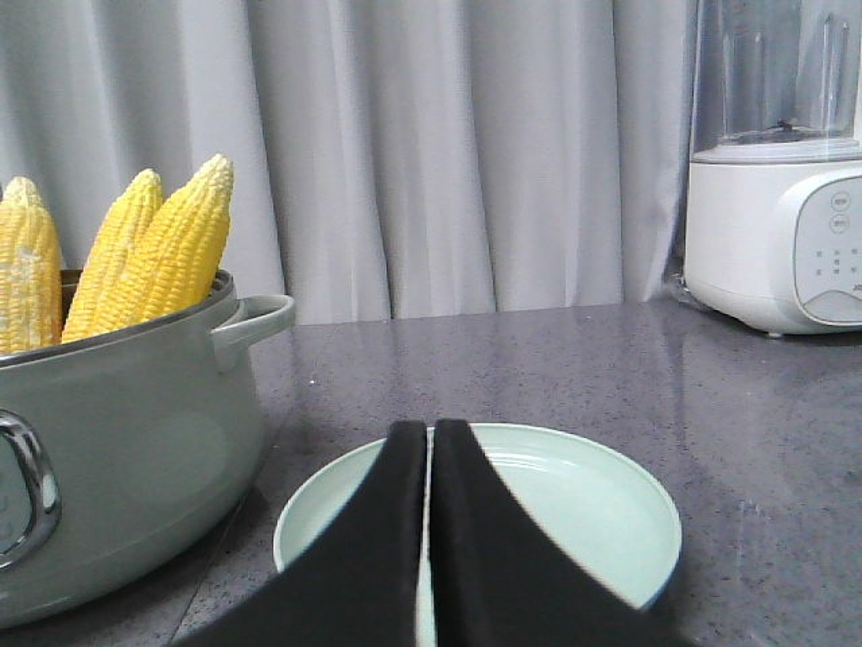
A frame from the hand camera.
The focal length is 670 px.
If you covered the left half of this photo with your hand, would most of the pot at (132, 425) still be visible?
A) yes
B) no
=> B
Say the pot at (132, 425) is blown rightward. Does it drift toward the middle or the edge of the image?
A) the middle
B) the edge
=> A
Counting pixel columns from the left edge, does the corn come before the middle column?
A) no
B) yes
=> B
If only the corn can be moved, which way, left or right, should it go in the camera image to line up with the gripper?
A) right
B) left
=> A
